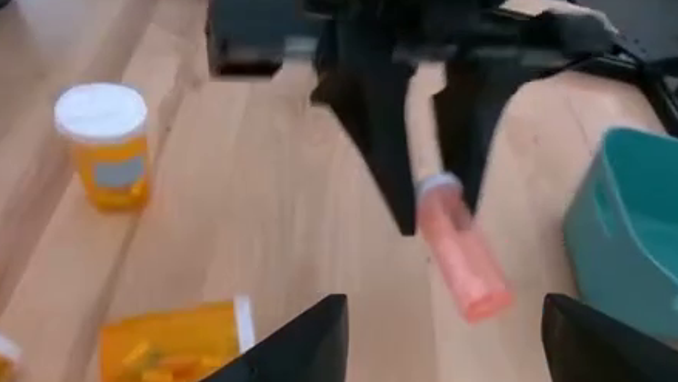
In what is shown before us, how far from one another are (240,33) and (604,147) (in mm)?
288

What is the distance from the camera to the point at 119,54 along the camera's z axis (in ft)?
1.417

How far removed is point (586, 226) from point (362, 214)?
16.0cm

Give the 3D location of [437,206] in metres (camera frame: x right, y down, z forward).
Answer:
(0.044, 0.007, 0.216)

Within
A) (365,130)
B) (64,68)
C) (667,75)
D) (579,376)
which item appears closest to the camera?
(579,376)

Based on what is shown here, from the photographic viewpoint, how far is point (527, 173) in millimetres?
424

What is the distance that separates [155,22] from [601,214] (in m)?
0.404

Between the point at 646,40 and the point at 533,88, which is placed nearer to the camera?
the point at 533,88

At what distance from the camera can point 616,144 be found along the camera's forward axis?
0.359 metres

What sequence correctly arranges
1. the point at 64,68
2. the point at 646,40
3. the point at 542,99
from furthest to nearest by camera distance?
1. the point at 646,40
2. the point at 542,99
3. the point at 64,68

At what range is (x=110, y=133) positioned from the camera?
282 mm

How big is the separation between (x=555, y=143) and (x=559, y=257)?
146mm

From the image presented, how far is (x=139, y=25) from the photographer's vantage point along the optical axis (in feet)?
1.521

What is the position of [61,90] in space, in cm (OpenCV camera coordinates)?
(-19.9, -7.1, 39.1)

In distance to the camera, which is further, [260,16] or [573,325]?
[260,16]

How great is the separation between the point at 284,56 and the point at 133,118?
128mm

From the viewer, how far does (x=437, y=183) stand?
0.220 metres

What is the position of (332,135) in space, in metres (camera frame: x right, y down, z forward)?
(-0.004, -0.044, 0.412)

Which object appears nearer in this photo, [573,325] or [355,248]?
[573,325]

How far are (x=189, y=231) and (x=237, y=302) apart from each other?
0.090 metres

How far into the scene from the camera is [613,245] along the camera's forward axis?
29.7 centimetres

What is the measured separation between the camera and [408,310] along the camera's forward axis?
1.017 feet

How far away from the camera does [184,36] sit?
466 mm
